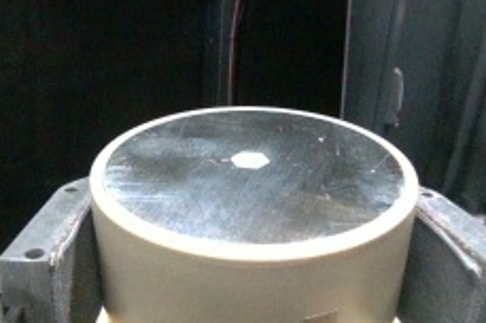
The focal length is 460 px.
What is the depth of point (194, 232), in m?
0.070
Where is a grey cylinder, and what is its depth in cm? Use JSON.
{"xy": [255, 198], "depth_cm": 7.9}
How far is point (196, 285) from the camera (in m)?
0.068
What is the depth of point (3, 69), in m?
1.231
